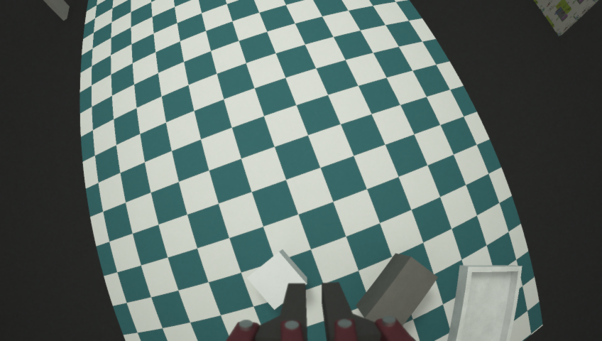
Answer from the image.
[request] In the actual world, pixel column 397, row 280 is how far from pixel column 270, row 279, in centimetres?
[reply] 13 centimetres
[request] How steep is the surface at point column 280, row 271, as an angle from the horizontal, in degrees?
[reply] 0 degrees
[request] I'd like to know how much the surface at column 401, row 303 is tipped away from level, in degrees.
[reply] 0 degrees
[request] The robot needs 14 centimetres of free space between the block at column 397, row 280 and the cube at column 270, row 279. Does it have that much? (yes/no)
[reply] no
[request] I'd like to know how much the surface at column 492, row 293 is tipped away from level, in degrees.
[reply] 0 degrees
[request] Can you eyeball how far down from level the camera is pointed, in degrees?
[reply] 78 degrees
